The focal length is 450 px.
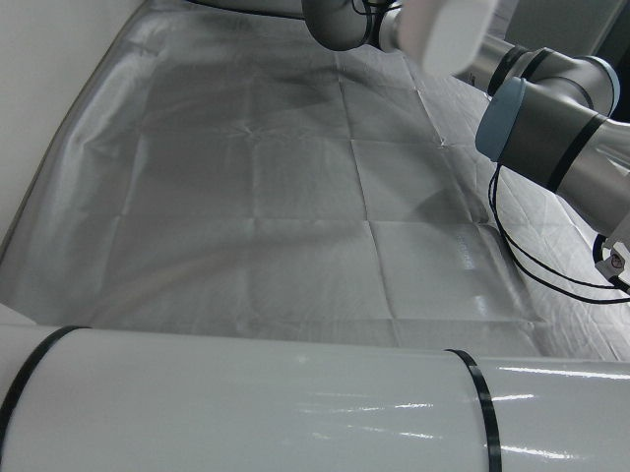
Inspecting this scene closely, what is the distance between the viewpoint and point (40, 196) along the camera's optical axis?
61.2 centimetres

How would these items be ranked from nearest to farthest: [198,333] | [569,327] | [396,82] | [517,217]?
[198,333] < [569,327] < [517,217] < [396,82]

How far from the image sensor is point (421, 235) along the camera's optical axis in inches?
27.65

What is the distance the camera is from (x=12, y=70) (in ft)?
1.79

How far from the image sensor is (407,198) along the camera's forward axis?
755 mm

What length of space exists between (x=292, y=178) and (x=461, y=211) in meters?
0.28

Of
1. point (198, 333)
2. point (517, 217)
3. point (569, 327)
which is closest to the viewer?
point (198, 333)

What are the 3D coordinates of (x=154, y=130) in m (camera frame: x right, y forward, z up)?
(-0.271, 0.759, 0.176)

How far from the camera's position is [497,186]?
0.81 m

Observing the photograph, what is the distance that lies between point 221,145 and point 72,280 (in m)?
0.33

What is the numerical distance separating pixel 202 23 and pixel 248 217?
0.62 meters

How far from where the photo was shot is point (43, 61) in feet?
2.02

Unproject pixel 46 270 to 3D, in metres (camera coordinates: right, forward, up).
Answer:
(-0.329, 0.552, -0.043)

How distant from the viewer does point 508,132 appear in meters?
0.63

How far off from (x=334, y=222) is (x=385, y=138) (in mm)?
260

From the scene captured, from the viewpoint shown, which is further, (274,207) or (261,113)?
(261,113)

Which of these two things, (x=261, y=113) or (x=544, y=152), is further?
(x=261, y=113)

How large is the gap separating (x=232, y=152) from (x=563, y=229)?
57.1cm

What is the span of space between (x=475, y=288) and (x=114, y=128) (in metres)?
0.61

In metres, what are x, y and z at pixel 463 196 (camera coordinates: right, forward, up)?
(0.252, 0.781, 0.068)

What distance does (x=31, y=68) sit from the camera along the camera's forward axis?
0.59 m

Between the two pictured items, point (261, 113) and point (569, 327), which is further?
point (261, 113)

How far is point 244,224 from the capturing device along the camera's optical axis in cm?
65.7
